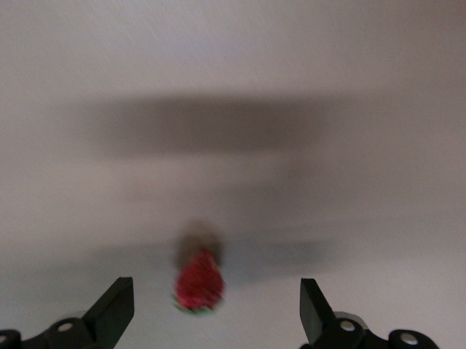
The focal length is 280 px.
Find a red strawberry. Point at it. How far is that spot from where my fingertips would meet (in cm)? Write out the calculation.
Where the fingertips would meet: at (217, 284), depth ≈ 16.4 cm
Red strawberry: at (199, 285), depth ≈ 16.6 cm
Ahead = object depth − fingertip depth = 16.6 − 16.4 = 0.2 cm
Right of the fingertips ≈ -1.1 cm
Down from the fingertips ≈ 0.1 cm
Distance = √(ahead² + right² + down²) = √(0.2² + (-1.1)² + 0.1²) = 1.1 cm
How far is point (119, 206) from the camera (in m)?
0.160
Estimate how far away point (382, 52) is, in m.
0.142
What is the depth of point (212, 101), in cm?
14.3
